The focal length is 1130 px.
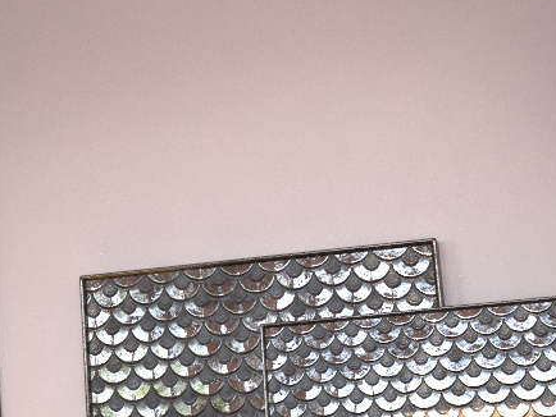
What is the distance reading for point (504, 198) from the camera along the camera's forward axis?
12.4 feet

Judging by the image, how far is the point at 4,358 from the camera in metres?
4.11

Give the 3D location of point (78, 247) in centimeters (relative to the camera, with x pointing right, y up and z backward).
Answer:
(-72, -14, -408)

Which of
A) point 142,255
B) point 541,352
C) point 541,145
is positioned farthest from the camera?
point 142,255

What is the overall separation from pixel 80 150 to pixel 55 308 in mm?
579

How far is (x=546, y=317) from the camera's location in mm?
3544

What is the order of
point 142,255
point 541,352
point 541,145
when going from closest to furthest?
1. point 541,352
2. point 541,145
3. point 142,255

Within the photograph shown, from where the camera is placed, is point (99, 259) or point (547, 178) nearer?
point (547, 178)

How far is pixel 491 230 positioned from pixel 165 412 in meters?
1.26

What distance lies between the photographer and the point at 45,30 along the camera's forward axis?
418 cm

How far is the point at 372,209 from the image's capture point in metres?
3.86

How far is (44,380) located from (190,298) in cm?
65

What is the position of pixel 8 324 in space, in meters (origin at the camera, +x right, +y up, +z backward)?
(-0.98, -0.42, -4.11)

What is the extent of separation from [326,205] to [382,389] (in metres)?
0.68

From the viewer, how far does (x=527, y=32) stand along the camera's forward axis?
3.80m

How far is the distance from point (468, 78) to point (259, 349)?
1155 millimetres

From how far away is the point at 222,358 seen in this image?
3.83m

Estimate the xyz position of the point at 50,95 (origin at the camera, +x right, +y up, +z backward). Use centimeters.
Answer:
(-83, 41, -416)

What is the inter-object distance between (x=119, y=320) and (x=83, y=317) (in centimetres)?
13

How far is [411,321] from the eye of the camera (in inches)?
143

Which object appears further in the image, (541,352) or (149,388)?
(149,388)

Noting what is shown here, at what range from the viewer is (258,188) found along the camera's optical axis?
3.96 meters
